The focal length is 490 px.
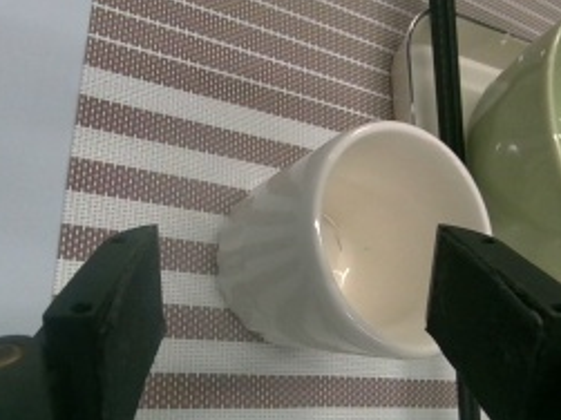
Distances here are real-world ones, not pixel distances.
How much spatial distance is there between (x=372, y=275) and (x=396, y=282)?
0.041 feet

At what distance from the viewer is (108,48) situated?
0.17m

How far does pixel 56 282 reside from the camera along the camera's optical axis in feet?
0.48

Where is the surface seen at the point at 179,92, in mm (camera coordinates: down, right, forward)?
(-44, -38, 181)

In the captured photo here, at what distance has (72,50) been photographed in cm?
16.5

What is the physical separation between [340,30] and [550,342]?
7.35 inches

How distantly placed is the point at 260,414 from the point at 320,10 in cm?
17.4

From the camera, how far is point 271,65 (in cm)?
20.4

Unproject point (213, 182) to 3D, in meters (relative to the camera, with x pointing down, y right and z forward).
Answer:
(-0.010, -0.025, 0.180)

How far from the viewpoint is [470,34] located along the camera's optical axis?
0.25 meters

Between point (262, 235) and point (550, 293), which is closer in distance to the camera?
point (550, 293)

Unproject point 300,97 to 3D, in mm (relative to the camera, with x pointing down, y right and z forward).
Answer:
(-47, 8, 208)

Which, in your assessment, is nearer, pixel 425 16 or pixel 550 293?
pixel 550 293

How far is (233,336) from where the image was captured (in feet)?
0.56

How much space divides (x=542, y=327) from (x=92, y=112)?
0.478 feet

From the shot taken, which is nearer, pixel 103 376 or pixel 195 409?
pixel 103 376

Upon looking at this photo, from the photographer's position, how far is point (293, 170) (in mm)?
135

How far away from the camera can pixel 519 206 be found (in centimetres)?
19.2

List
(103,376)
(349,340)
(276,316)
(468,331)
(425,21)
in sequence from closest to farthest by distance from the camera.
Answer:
(103,376), (468,331), (349,340), (276,316), (425,21)

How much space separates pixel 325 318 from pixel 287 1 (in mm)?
151

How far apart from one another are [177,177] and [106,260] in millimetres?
92

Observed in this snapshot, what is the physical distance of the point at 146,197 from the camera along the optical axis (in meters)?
0.17

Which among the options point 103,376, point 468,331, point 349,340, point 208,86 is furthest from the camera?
point 208,86
